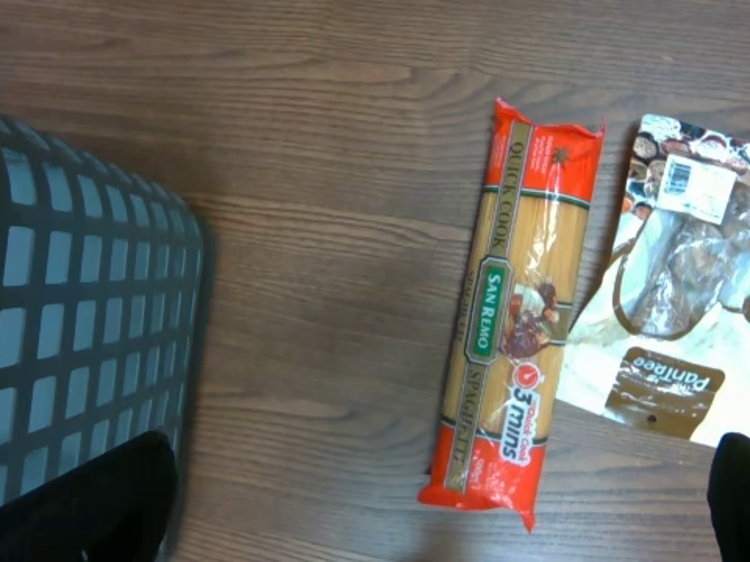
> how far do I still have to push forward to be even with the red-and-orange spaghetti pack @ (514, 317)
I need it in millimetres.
Around 252 mm to go.
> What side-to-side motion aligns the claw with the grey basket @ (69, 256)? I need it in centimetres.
18 cm to the left, approximately.
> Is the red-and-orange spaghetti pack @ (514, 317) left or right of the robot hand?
Right for the red-and-orange spaghetti pack @ (514, 317).
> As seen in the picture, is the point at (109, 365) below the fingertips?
No.
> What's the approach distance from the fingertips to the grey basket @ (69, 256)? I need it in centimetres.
I'd say 16 cm.
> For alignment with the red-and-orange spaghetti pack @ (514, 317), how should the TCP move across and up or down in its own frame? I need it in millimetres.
Go 58 mm to the right and 114 mm down.
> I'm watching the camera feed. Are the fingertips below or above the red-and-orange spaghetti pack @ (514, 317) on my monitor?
The fingertips appear below the red-and-orange spaghetti pack @ (514, 317) in the image.
